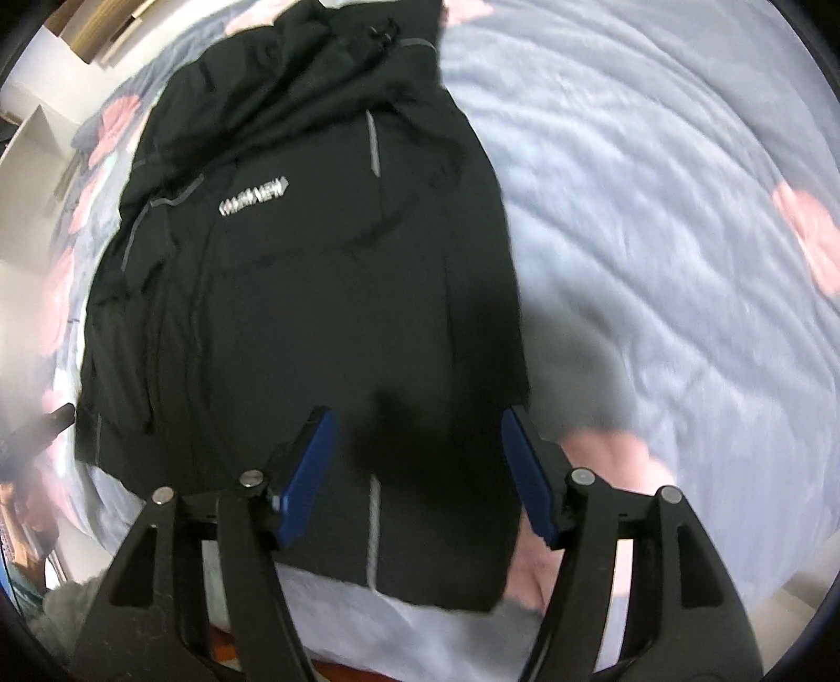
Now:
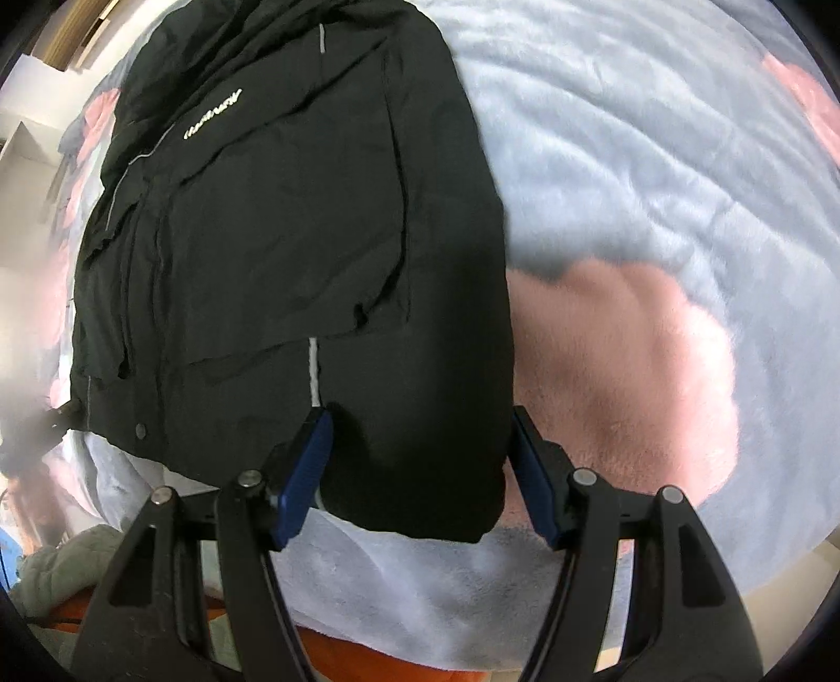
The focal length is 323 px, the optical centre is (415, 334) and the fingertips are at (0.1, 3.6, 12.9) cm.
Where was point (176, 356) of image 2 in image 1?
[218, 442]
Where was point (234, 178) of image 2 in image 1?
[286, 294]
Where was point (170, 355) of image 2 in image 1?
[211, 438]
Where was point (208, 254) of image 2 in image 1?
[257, 359]
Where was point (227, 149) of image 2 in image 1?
[279, 261]
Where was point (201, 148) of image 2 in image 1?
[243, 238]
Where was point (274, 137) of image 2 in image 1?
[330, 269]
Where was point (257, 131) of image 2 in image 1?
[312, 254]
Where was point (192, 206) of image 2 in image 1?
[237, 304]
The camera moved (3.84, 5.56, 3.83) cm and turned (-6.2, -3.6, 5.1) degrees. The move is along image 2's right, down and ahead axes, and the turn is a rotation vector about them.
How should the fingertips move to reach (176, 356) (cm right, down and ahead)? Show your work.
In image 1: (218, 442)
Lens distortion: too large to triangulate
Depth ~ 18.3 cm
Right of the camera ~ -17.1 cm
Down from the camera ~ 1.6 cm
Offset = (right, down, depth) - fingertips = (-17.1, 1.6, 18.3) - (0.1, 3.6, 12.9) = (-17.2, -2.0, 5.4) cm
Would closing now pinch that exact spot? no
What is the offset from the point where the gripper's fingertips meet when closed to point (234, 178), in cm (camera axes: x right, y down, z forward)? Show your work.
In image 1: (286, 294)
Lens distortion: too large to triangulate
Depth ~ 16.6 cm
Right of the camera ~ -11.7 cm
Down from the camera ~ -10.1 cm
Offset = (right, down, depth) - fingertips = (-11.7, -10.1, 16.6) - (0.1, 3.6, 12.9) = (-11.8, -13.7, 3.7) cm
Would closing now pinch that exact spot? no
